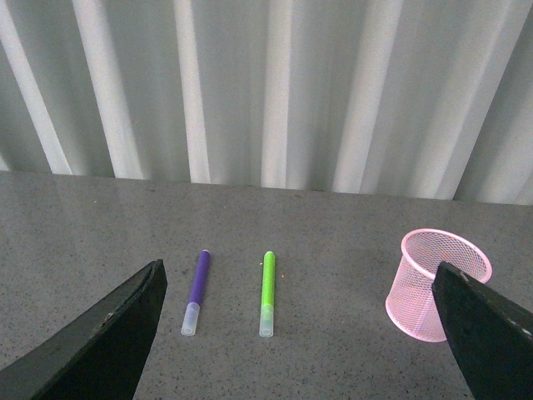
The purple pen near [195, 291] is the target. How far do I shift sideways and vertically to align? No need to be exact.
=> 10 cm to the left and 24 cm down
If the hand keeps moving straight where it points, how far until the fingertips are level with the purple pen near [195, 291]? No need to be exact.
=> About 23 cm
